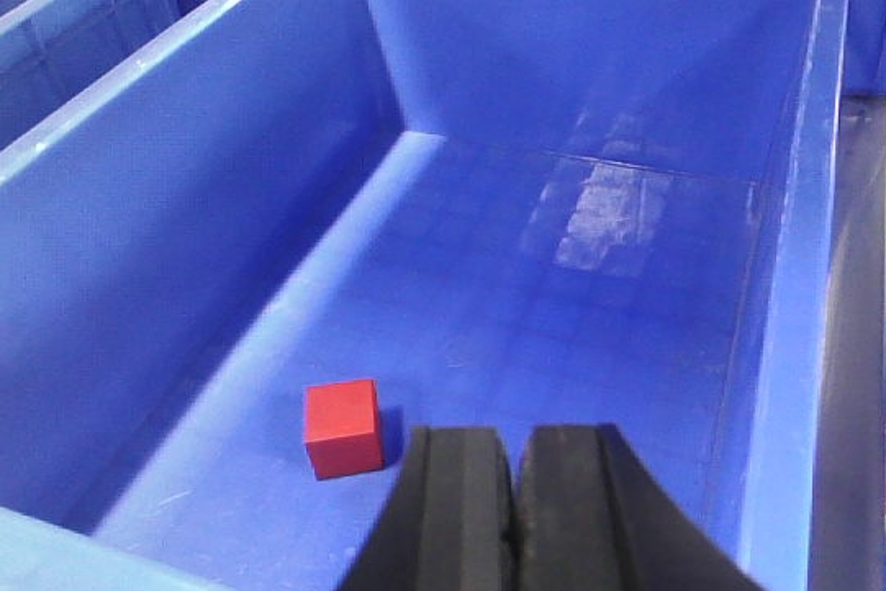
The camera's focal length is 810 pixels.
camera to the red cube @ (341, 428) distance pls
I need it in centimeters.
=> approximately 40.3 cm
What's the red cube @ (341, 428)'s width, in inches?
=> approximately 1.4 in
